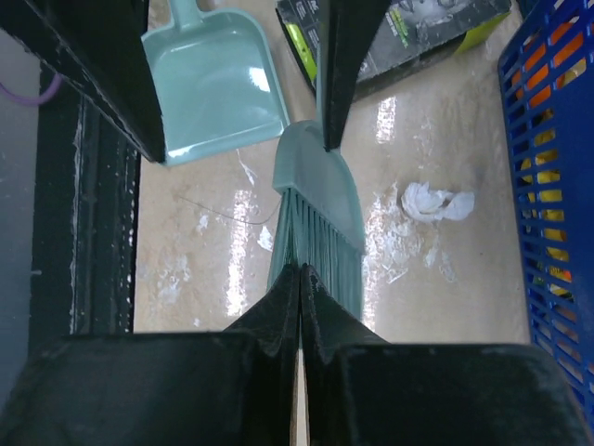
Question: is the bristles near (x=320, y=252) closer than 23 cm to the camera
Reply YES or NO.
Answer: YES

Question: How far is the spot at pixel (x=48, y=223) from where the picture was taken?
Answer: The depth is 39 cm.

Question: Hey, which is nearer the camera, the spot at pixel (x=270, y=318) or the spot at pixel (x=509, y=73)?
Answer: The spot at pixel (x=270, y=318) is closer to the camera.

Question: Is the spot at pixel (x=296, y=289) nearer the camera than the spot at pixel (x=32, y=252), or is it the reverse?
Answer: The nearer one is the spot at pixel (x=296, y=289).

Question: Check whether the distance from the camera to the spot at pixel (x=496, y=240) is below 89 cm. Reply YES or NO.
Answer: YES

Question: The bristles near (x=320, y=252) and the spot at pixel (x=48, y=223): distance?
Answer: That's roughly 36 cm.

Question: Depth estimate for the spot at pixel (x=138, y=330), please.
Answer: Roughly 40 cm from the viewpoint.

